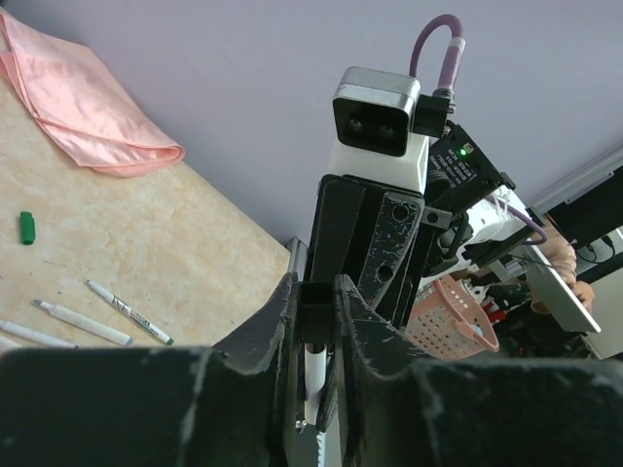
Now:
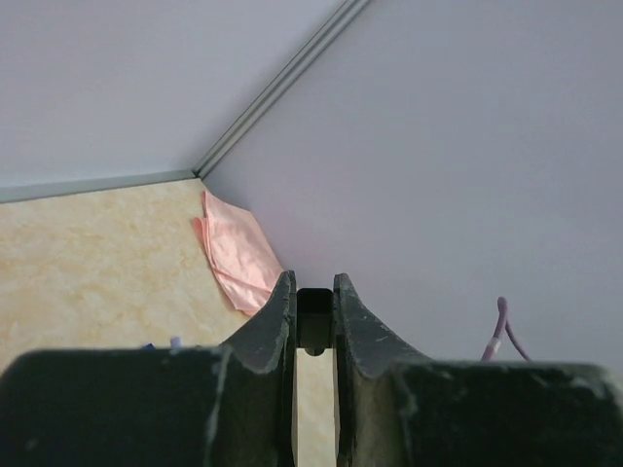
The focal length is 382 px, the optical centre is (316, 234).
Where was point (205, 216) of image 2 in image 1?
[10, 49]
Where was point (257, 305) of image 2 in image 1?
[114, 161]
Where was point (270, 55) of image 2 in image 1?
out of view
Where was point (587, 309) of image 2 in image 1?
[478, 123]
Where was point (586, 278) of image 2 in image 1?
[478, 88]
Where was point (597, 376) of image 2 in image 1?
on the gripper
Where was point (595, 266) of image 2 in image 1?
[487, 73]
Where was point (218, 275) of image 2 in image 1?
[46, 127]
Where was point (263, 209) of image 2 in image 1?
[104, 42]
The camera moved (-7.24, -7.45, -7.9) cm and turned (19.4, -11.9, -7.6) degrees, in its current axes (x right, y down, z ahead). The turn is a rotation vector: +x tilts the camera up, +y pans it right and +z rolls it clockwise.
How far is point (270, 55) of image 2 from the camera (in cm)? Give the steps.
In image 1: out of view, so can't triangulate
Depth by eye ≈ 75.4 cm
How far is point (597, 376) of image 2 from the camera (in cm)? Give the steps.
In image 1: it moves with the camera, so can't triangulate
Depth by eye ≈ 3.3 cm
